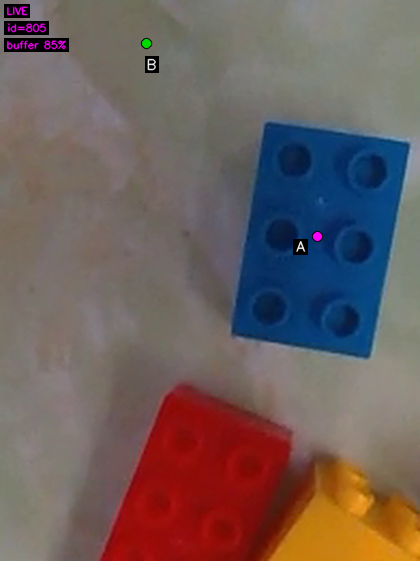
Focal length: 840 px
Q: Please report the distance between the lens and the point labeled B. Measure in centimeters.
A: 20.9 cm
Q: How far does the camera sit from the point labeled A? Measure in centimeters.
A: 18.6 cm
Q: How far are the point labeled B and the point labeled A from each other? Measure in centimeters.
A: 6.6 cm
